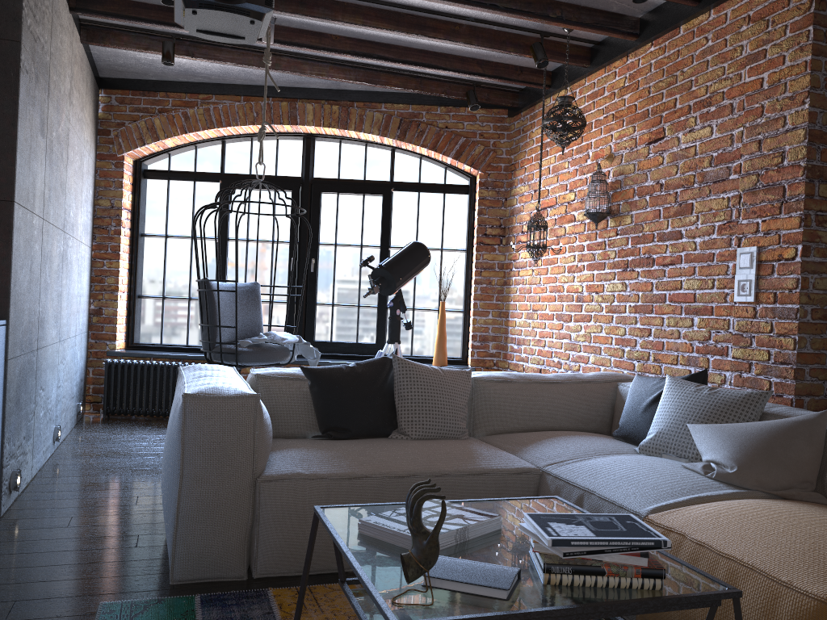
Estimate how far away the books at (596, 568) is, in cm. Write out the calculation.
Endpoints: (534, 562), (666, 575)
True size ≈ 29.1 cm
Size in the image = √((666 − 534)² + (575 − 562)²) = 133 px
Focal length ≈ 720 px
Distance from the camera = focal length × true size ÷ size in the image = 720 × 29.1 ÷ 133 = 157.5 cm
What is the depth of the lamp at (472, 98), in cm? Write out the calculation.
Endpoints: (470, 88), (476, 111)
True size ≈ 18.7 cm
Size in the image = √((476 − 470)² + (111 − 88)²) = 24 px
Distance from the camera = focal length × true size ÷ size in the image = 720 × 18.7 ÷ 24 = 561.0 cm
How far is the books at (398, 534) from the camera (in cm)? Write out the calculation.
Endpoints: (358, 521), (502, 525)
True size ≈ 36.3 cm
Size in the image = √((502 − 358)² + (525 − 521)²) = 144 px
Distance from the camera = focal length × true size ÷ size in the image = 720 × 36.3 ÷ 144 = 181.5 cm
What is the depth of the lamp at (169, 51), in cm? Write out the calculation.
Endpoints: (168, 39), (168, 66)
True size ≈ 17.9 cm
Size in the image = 66 − 39 = 27 px
Distance from the camera = focal length × true size ÷ size in the image = 720 × 17.9 ÷ 27 = 477.3 cm
